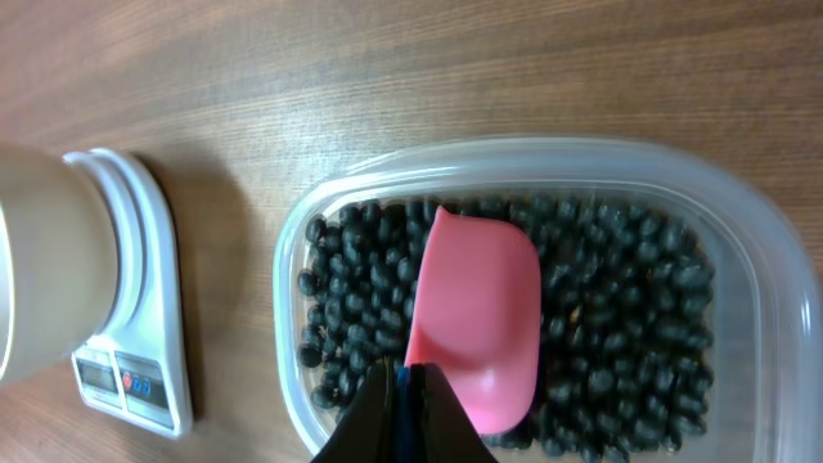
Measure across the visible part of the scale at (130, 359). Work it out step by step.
Physical size ≈ 22.0 cm
Opposite edges: (108, 149), (135, 423)
Apparent size = √((135 − 108)² + (423 − 149)²) = 275 px
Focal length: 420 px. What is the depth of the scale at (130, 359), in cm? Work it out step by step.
Distance from the camera = focal length × physical size ÷ apparent size = 420 × 22.0 ÷ 275 = 33.6 cm
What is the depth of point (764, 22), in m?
0.143
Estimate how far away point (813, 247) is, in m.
0.141
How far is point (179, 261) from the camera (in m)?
0.315
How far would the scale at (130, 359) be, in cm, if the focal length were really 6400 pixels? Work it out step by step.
Distance from the camera = focal length × physical size ÷ apparent size = 6400 × 22.0 ÷ 275 = 512.0 cm
